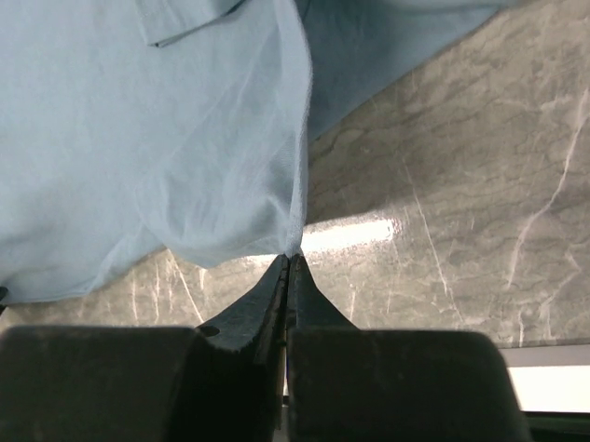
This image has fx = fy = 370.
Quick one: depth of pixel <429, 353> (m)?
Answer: Around 0.032 m.
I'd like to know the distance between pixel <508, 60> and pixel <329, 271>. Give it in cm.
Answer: About 16.2 cm, straight-line.
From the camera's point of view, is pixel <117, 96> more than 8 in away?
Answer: yep
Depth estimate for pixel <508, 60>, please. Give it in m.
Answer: 0.180 m or so.
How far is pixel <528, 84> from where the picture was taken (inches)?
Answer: Close to 7.0 in.
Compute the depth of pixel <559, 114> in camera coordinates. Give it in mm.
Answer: About 177 mm.
